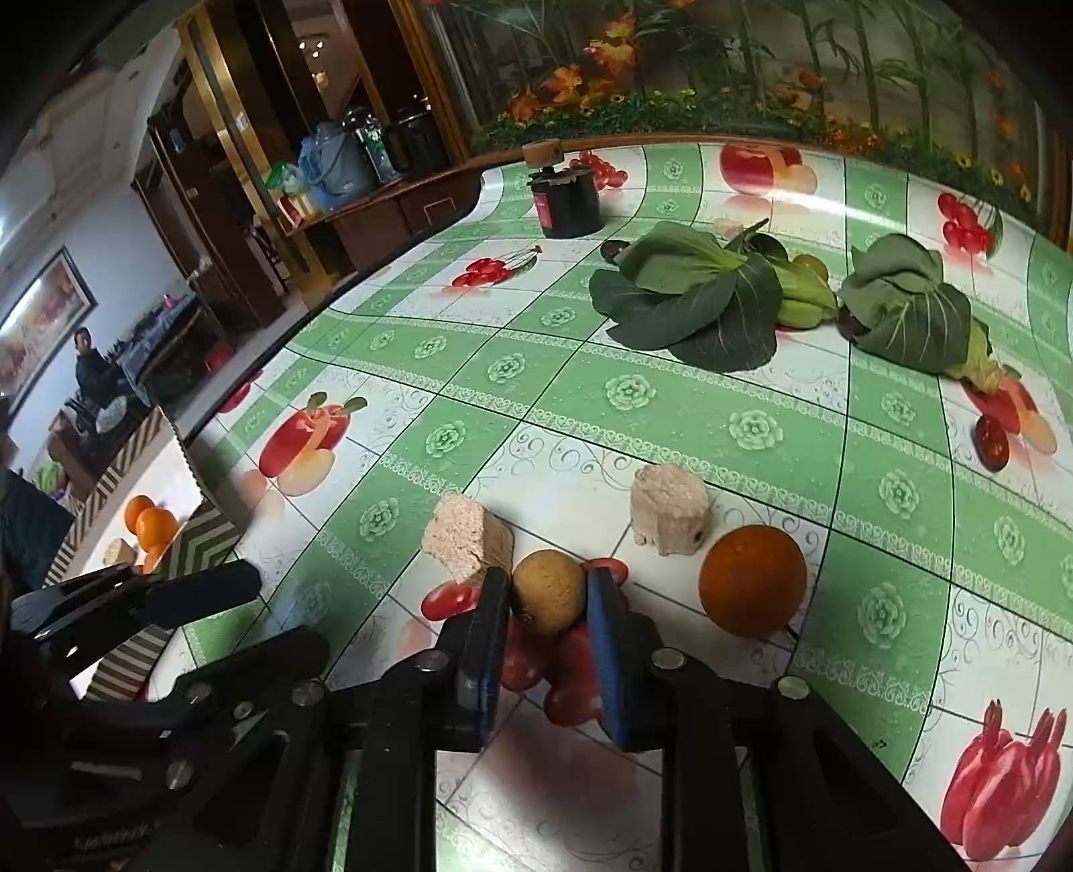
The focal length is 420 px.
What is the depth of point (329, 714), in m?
0.066
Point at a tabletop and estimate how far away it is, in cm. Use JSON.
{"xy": [671, 416], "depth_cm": 16.7}
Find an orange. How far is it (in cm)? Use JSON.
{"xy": [752, 581], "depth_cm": 9.3}
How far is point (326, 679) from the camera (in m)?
0.132
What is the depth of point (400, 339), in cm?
27.1
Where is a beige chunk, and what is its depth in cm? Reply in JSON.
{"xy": [467, 537], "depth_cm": 13.3}
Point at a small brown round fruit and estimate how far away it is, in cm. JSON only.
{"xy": [548, 591], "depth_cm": 11.4}
